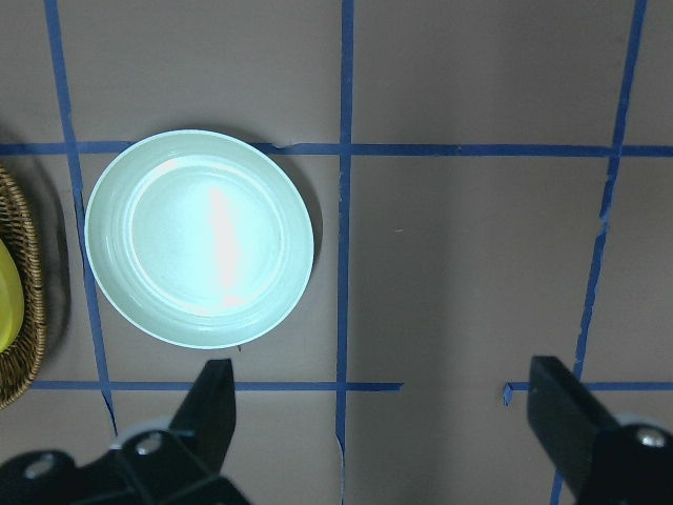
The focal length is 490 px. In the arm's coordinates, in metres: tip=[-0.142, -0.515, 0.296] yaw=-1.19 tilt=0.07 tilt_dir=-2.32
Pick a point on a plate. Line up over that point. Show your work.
Plate: at (199, 237)
Spot straight below the gripper: (355, 206)
Error right in the picture ≈ -0.142 m
Error up in the picture ≈ -0.025 m
Picture right, in the arm's axes = (cos(yaw), sin(yaw)) = (cos(-1.19), sin(-1.19)) = (0.372, -0.928)
Picture up, in the arm's axes = (-sin(yaw), cos(yaw)) = (0.928, 0.372)
Move = error right × picture right + error up × picture up = -0.142 × (0.372, -0.928) + (-0.025) × (0.928, 0.372) = (-0.076, 0.122) m
New position = tip + move = (-0.142, -0.515) + (-0.076, 0.122) = (-0.218, -0.393) m
Length of the move = √((-0.076)² + 0.122²) = 0.144 m
Already lined up (within 0.02 m)? 0.144 ≥ 0.02, so no
